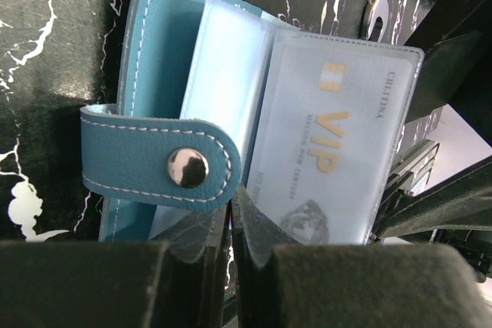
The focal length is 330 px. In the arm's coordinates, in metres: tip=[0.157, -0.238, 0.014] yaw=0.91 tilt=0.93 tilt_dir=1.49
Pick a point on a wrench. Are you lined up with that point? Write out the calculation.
Wrench: pixel (378, 8)
Spot straight below the gripper: (216, 183)
Offset right in the picture: about 0.158 m
Offset up in the picture: about 0.074 m
Picture right, in the arm's axes = (cos(yaw), sin(yaw)) = (cos(0.91), sin(0.91)) = (0.614, 0.790)
Picture up, in the arm's axes = (-sin(yaw), cos(yaw)) = (-0.790, 0.614)
Move = offset right * picture right + offset up * picture up = 0.158 * (0.614, 0.790) + 0.074 * (-0.790, 0.614) = (0.039, 0.170) m
Target = tip + move = (0.157, -0.238) + (0.039, 0.170) = (0.196, -0.068) m
Distance to move = sqrt(0.039^2 + 0.170^2) = 0.174 m
Lined up (within 0.02 m)? 0.174 >= 0.02, so no
